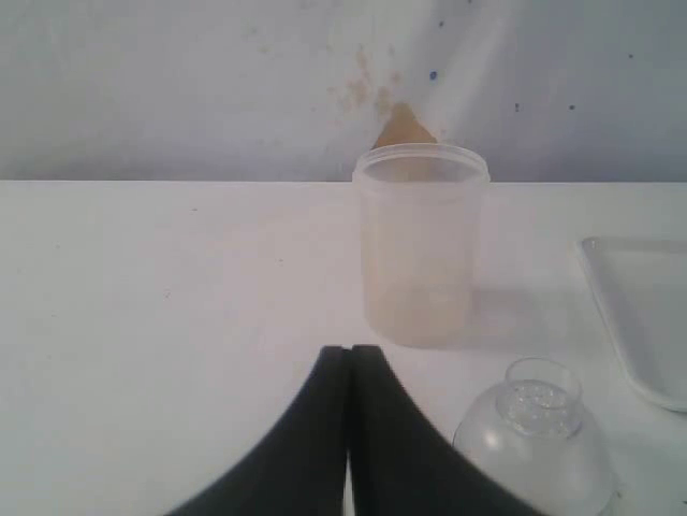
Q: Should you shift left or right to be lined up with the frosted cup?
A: right
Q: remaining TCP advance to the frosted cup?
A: about 234 millimeters
